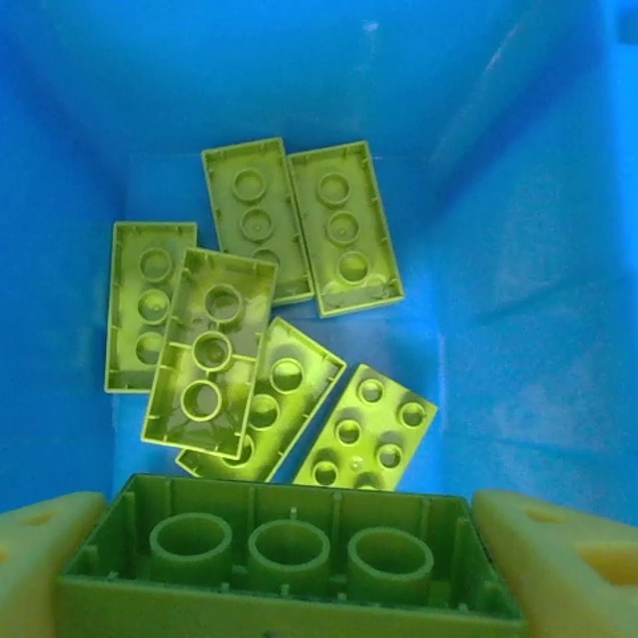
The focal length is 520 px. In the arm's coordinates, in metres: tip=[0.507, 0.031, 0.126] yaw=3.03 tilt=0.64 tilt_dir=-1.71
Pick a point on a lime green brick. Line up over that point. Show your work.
Lime green brick: at (290, 538)
Spot straight below the gripper: (286, 517)
Offset right in the image ≈ 0.000 m
Offset up in the image ≈ -0.001 m
Image right, in the arm's axes = (cos(yaw), sin(yaw)) = (cos(3.03), sin(3.03)) = (-0.994, 0.111)
Image up, in the arm's axes = (-sin(yaw), cos(yaw)) = (-0.111, -0.994)
Move = offset right × image right + offset up × image up = 0.000 × (-0.994, 0.111) + (-0.001) × (-0.111, -0.994) = (0.000, 0.001) m
Target = tip + move = (0.507, 0.031) + (0.000, 0.001) = (0.507, 0.032) m
Distance to move = √(0.000² + 0.001²) = 0.001 m
Lined up before the move (within 0.02 m)? 0.001 < 0.02, so yes
